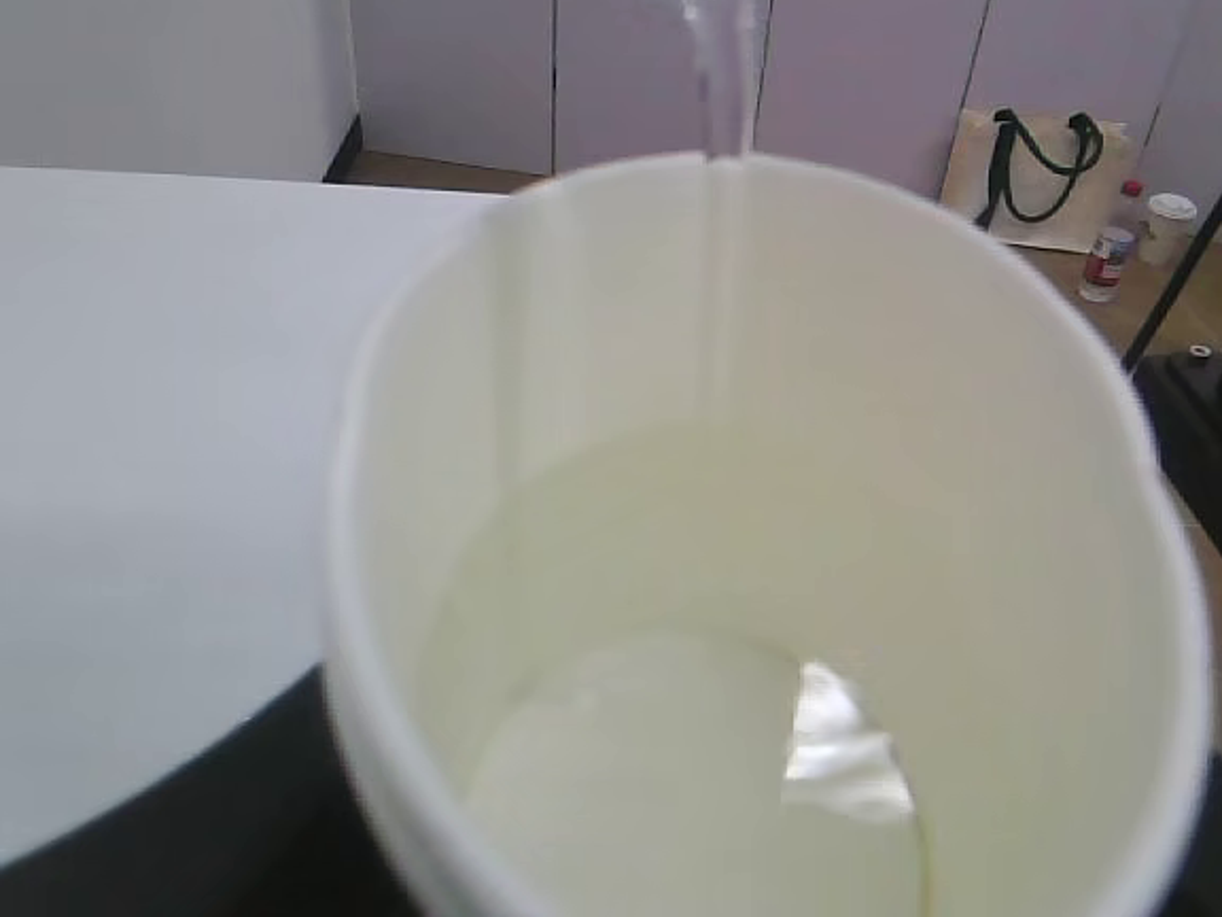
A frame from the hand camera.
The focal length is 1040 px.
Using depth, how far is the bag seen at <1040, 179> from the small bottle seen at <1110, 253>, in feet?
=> About 0.7ft.
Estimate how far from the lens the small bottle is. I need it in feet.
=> About 7.0ft.
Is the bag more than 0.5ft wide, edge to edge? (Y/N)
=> Y.
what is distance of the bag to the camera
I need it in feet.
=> About 7.1ft.
